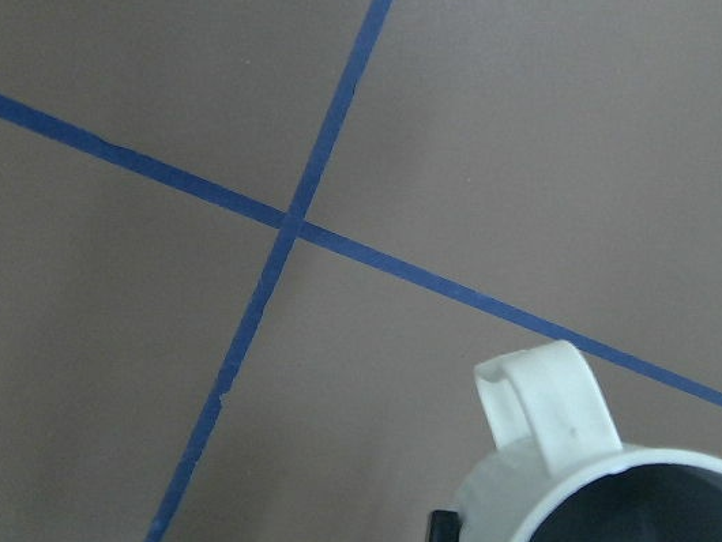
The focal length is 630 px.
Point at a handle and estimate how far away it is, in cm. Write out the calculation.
Position in the image: (540, 394)
Endpoints: (522, 351), (567, 465)
Apparent size = sqrt((567 - 522)^2 + (465 - 351)^2) = 123 px
Physical size: about 3.1 cm
Distance = focal length * physical size / apparent size = 630 * 3.1 / 123 = 15.9 cm
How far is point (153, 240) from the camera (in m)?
0.321
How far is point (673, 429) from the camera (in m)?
0.475
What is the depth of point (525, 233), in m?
0.394
